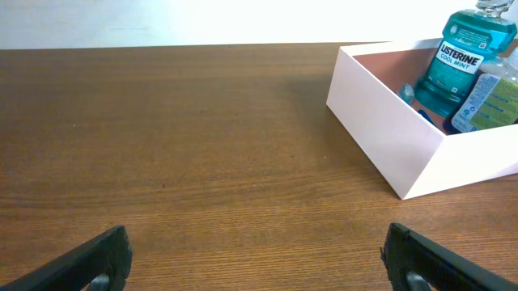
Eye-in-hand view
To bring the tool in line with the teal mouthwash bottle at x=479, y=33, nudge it right.
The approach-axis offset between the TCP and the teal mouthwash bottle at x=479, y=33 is 0.280 metres.
